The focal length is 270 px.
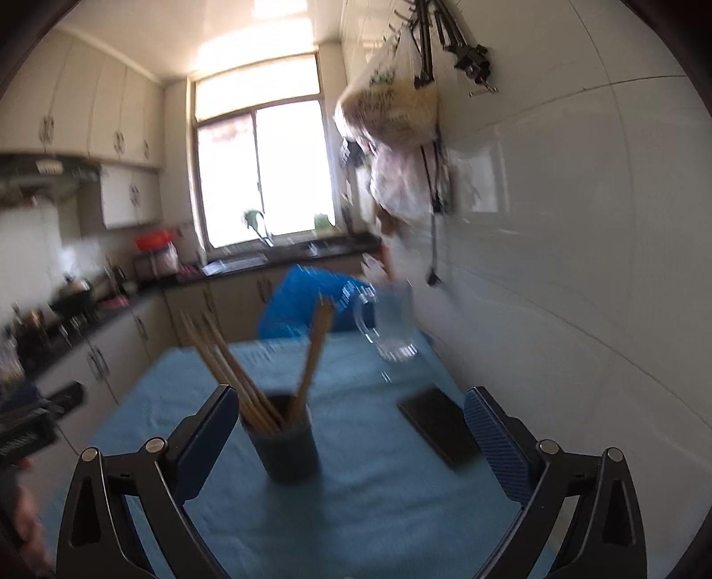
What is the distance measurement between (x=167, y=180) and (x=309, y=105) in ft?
4.358

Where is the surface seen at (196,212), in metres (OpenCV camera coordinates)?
(-1.278, -0.791, 1.903)

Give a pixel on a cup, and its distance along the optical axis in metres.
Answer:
(285, 445), 0.264 metres

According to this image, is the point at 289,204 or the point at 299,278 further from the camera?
the point at 289,204

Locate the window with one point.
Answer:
[263, 174]

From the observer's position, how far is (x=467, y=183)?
497 millimetres

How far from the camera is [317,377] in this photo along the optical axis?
1.711 ft

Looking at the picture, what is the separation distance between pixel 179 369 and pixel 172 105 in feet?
7.883

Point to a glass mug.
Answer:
[394,320]

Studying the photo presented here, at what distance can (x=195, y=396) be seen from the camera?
1.561 ft

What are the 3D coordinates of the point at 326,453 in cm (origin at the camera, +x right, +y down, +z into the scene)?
(-3.3, 20.0, 34.0)

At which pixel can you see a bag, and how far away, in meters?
[307,298], 0.930 meters

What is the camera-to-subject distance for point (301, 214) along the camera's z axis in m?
2.067

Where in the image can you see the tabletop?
[356, 512]

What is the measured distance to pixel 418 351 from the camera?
0.576 m

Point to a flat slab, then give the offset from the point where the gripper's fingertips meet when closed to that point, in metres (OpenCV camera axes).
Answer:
(438, 426), offset (0.125, 0.133, 0.225)

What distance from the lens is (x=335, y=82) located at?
1.649m

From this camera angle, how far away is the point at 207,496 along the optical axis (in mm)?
259

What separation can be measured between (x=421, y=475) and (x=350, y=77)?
7.740 feet

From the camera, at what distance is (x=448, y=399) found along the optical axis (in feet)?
1.314

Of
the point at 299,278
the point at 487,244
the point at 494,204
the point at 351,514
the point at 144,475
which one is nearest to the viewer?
the point at 144,475

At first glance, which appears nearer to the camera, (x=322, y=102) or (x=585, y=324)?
(x=585, y=324)

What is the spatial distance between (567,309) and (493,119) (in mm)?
334
